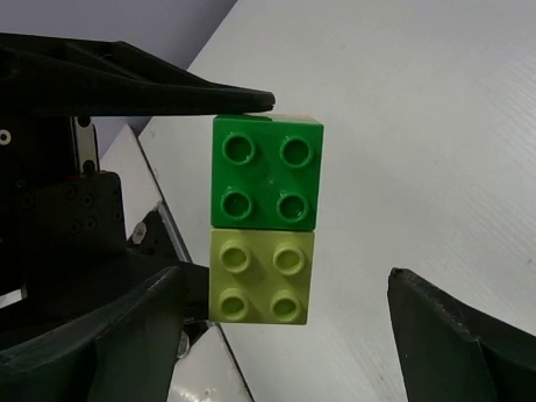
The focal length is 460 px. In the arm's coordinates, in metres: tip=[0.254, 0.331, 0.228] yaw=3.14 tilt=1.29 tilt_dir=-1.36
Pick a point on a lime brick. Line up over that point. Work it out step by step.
Lime brick: at (259, 267)
Going straight down, the gripper lands at: (285, 277)
Gap right in the picture ≈ 0.000 m
Gap up in the picture ≈ 0.000 m
Picture right, in the arm's axes = (cos(yaw), sin(yaw)) = (cos(3.14), sin(3.14)) = (-1.000, 0.002)
Picture up, in the arm's axes = (-sin(yaw), cos(yaw)) = (-0.002, -1.000)
Move = gap right × picture right + gap up × picture up = 0.000 × (-1.000, 0.002) + 0.000 × (-0.002, -1.000) = (0.000, 0.000) m
Target = tip + move = (0.254, 0.331) + (0.000, 0.000) = (0.254, 0.331) m
Length of the move = √(0.000² + 0.000²) = 0.000 m
Lined up before the move (within 0.02 m)? 0.000 < 0.02, so yes
